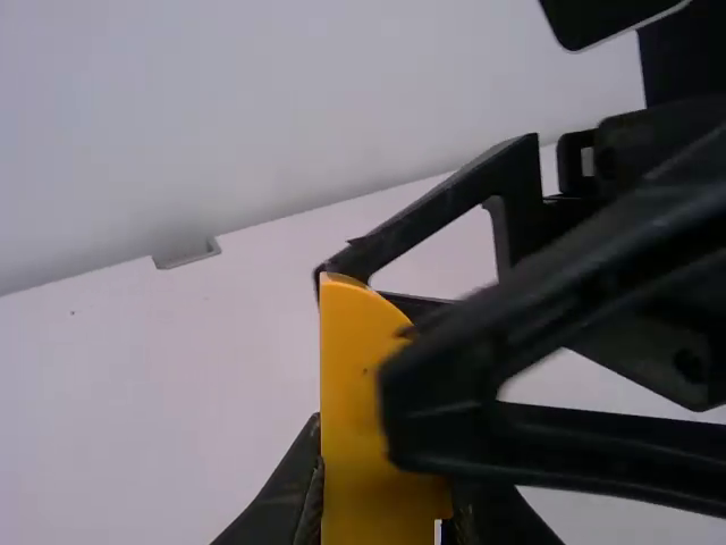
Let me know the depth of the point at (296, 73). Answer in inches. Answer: Roughly 17.8 inches.
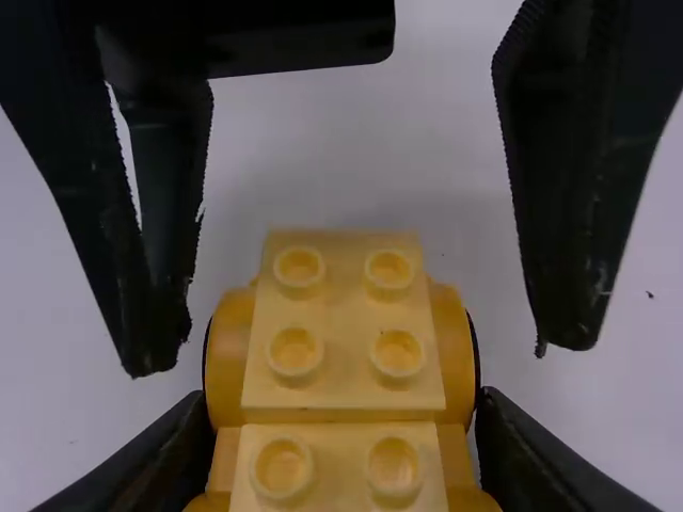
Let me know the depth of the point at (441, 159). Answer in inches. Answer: Roughly 7.0 inches.
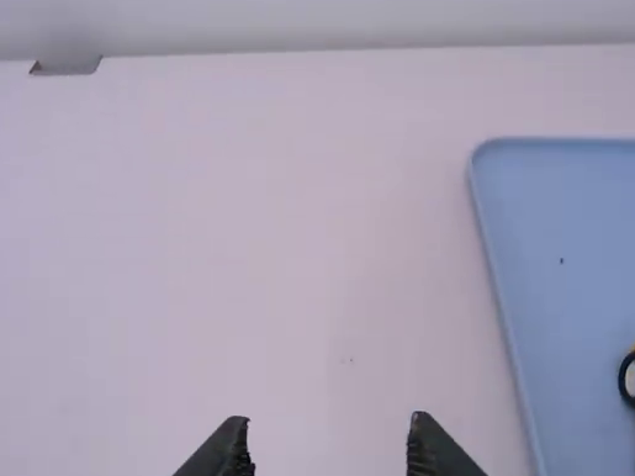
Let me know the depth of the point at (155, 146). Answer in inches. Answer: Roughly 15.7 inches.
